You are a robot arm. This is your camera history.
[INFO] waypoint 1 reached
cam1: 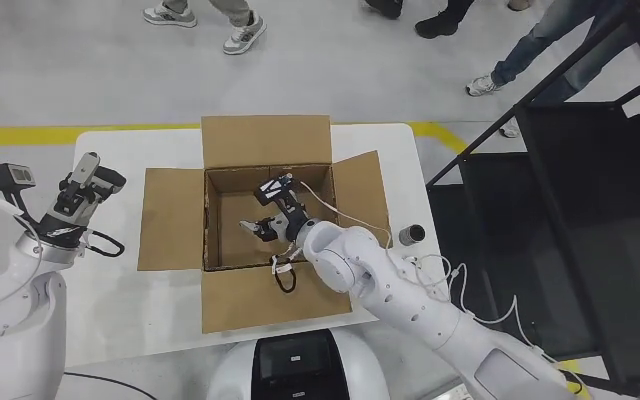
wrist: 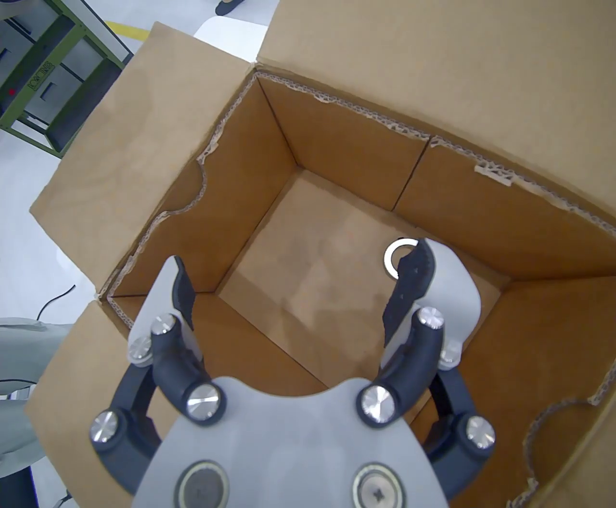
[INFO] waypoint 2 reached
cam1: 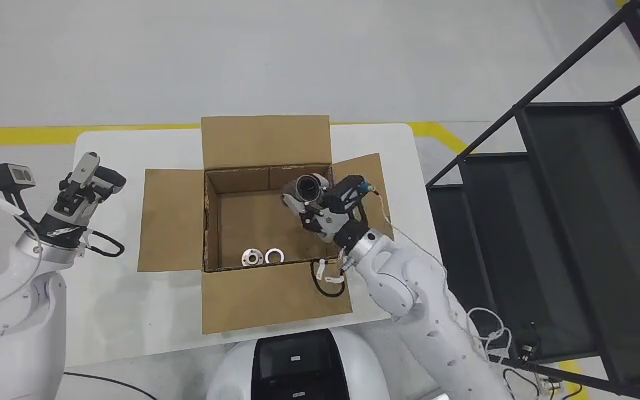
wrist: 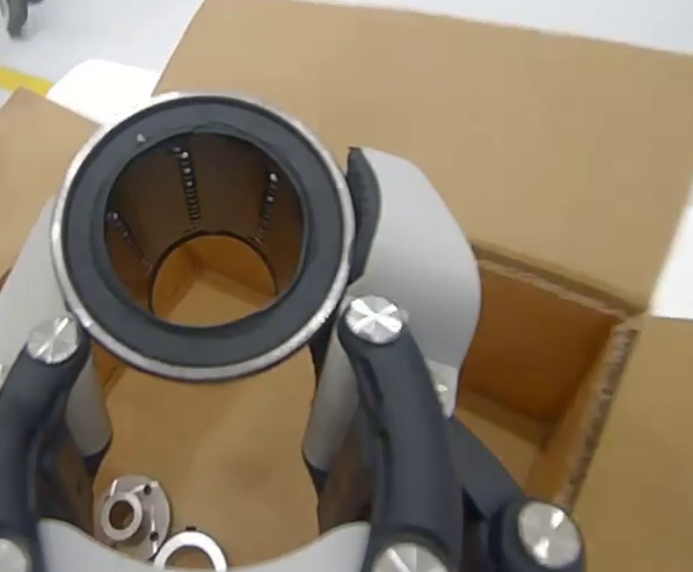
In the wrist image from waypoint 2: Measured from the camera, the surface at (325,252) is nine centimetres away.
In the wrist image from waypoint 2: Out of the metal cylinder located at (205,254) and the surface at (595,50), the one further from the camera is the metal cylinder located at (205,254).
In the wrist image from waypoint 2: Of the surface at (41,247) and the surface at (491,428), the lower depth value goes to the surface at (41,247).
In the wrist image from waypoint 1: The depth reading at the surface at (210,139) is nineteen centimetres.
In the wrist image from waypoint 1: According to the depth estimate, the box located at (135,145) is nineteen centimetres from the camera.
